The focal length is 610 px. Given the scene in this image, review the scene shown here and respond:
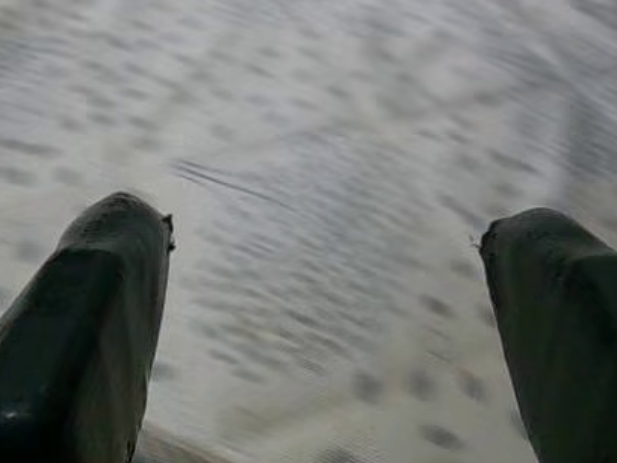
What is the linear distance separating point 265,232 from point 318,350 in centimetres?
4.4

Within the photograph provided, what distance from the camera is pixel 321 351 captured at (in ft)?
0.569

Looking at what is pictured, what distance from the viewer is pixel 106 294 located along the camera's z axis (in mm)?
68

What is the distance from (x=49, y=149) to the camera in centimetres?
21.3

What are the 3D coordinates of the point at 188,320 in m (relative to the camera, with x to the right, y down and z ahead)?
(-0.034, 0.025, 0.175)

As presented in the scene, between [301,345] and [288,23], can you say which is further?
[288,23]

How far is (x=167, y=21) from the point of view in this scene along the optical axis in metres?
0.274

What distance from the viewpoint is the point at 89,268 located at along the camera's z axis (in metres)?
0.071

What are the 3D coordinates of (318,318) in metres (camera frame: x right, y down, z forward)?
(0.003, 0.025, 0.180)

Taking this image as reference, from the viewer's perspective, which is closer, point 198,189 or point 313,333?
point 313,333

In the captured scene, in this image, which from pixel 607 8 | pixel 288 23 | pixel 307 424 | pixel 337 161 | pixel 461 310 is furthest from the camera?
pixel 607 8

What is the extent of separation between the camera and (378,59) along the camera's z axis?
27.0cm

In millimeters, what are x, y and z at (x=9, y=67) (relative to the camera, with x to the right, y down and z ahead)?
(-121, -66, 241)

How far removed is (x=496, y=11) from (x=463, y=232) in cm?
15.5

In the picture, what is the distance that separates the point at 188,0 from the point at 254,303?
174mm

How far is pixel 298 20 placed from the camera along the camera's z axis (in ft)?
0.932

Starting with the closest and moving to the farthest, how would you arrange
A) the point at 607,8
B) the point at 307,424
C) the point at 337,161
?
the point at 307,424 → the point at 337,161 → the point at 607,8

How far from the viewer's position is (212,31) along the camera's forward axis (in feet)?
0.891

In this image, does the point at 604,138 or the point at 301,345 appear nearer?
the point at 301,345

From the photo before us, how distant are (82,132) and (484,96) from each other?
6.38 inches

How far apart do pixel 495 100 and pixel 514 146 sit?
2.8cm

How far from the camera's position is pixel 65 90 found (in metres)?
0.235
